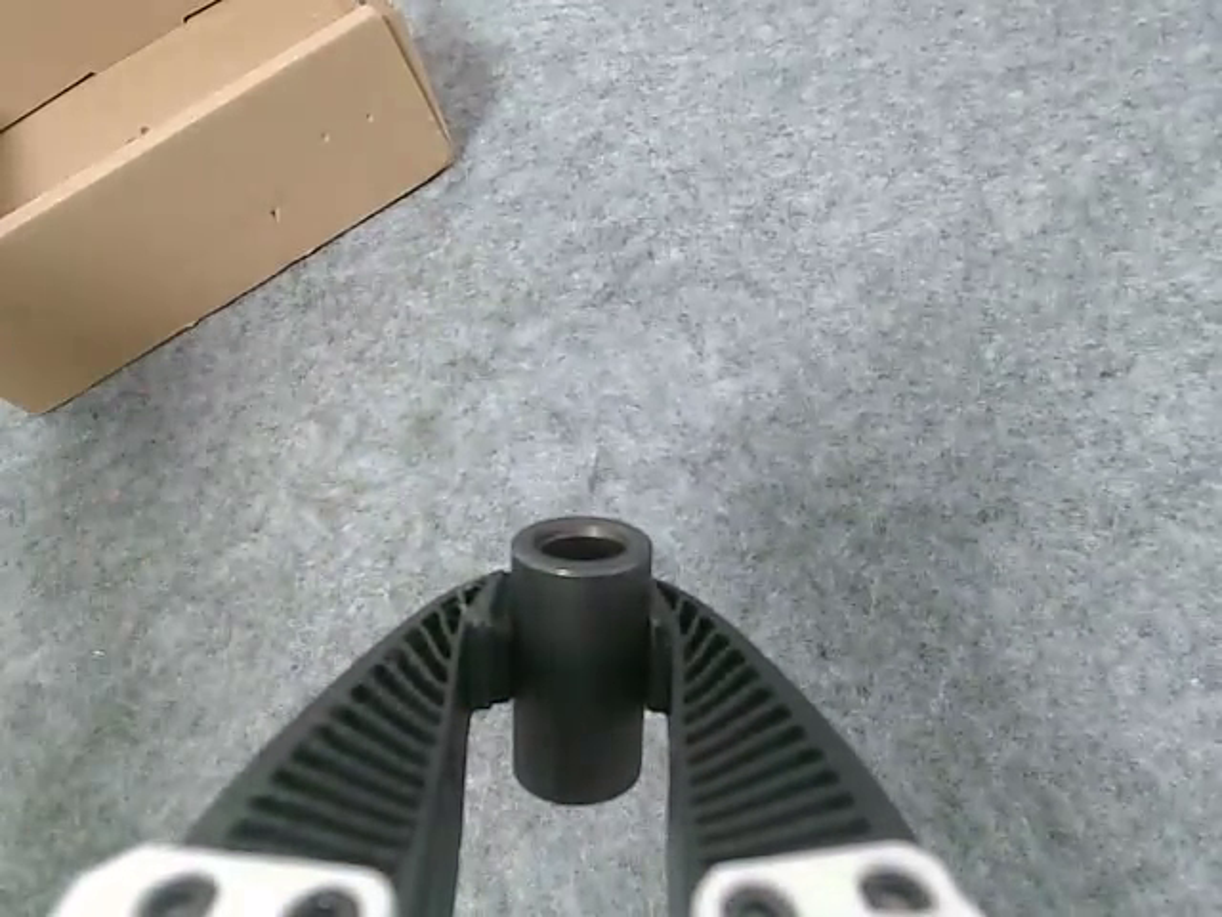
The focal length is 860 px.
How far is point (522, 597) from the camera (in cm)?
12.1
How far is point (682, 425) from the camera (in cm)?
26.4
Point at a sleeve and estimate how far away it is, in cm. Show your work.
Pixel: (579, 688)
Edges: (581, 516), (581, 803)
Apparent size = 803 − 516 = 287 px
True size ≈ 4.3 cm
Distance from the camera = focal length × true size ÷ apparent size = 860 × 4.3 ÷ 287 = 12.9 cm
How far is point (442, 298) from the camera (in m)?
0.31
